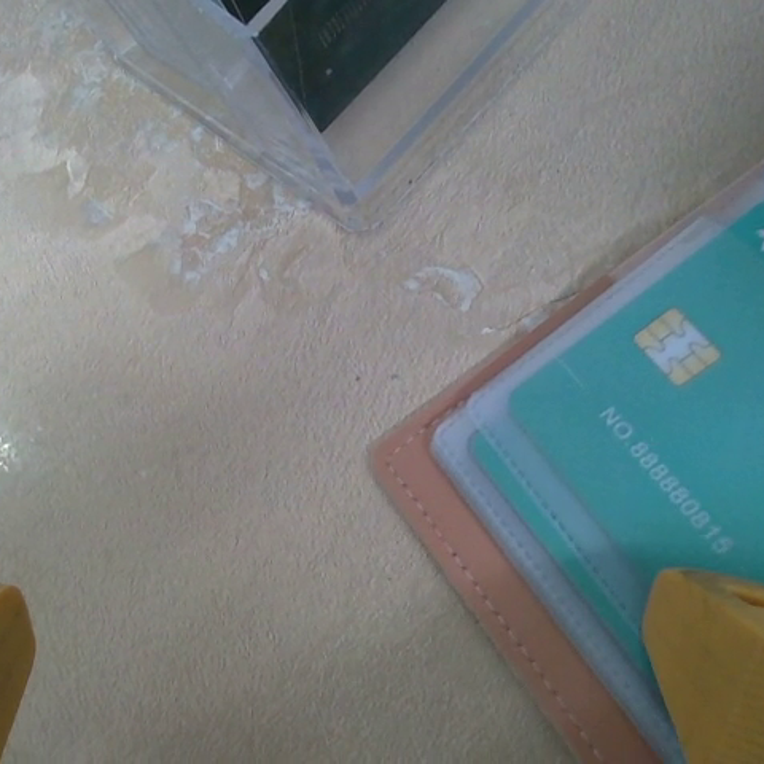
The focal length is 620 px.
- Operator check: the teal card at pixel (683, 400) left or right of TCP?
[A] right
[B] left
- A
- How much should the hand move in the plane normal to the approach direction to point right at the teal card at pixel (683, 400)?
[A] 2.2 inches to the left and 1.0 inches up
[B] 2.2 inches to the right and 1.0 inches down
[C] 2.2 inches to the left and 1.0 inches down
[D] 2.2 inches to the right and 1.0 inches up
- D
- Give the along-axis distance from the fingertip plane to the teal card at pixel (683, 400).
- 0.8 inches
